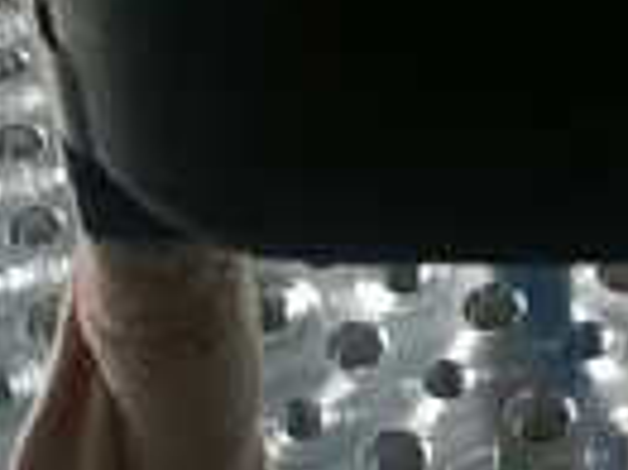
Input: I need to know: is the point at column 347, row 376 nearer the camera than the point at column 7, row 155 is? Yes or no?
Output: Yes
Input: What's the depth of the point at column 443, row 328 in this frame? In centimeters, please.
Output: 20.1 centimetres
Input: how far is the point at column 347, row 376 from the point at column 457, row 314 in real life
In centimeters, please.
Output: 1.8 centimetres
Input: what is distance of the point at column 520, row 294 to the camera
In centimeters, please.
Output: 20.2 centimetres
